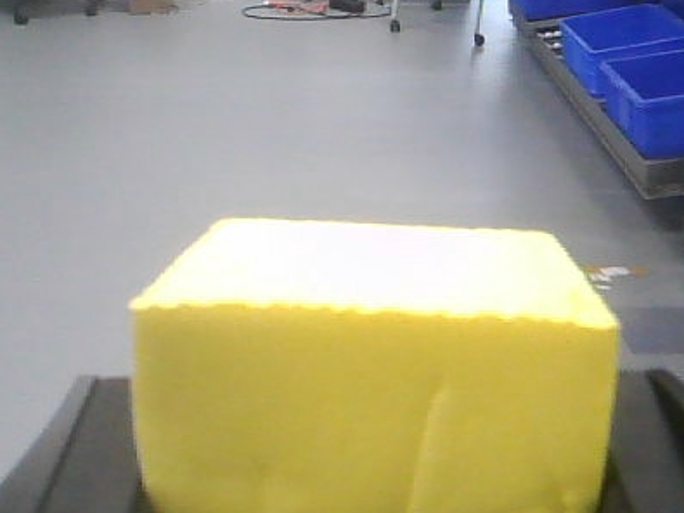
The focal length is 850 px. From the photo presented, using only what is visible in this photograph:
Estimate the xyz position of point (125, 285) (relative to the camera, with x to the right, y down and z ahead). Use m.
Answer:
(-0.500, 0.064, 2.015)

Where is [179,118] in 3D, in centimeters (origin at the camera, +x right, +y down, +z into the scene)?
(-55.6, -47.2, 292.7)

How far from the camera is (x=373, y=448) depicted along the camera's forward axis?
8.7 centimetres

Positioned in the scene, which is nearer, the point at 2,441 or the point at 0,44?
the point at 2,441

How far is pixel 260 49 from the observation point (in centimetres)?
362.9

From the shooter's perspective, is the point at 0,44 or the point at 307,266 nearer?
the point at 307,266

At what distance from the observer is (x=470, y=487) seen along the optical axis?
0.09m

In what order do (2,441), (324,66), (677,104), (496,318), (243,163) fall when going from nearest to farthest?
1. (496,318)
2. (2,441)
3. (677,104)
4. (243,163)
5. (324,66)

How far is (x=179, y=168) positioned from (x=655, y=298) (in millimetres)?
1396

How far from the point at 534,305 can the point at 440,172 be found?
99.43 inches

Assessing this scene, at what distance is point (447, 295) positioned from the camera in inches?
3.38

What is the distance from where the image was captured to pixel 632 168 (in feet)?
7.48

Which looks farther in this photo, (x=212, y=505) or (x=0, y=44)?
(x=0, y=44)

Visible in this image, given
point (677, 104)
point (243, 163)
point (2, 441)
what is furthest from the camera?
point (243, 163)

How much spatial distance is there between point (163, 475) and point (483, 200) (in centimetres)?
236.6

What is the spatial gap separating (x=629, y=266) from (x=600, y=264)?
0.07 m

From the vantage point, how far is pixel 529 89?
127.00 inches

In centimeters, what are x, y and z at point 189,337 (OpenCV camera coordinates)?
(-1.5, 0.8, 8.3)

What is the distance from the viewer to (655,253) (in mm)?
2152

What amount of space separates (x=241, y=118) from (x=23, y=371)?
1.42 meters

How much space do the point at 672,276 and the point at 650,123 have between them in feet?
1.32

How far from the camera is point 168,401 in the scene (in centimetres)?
8.6

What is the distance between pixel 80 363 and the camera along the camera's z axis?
176.4 cm
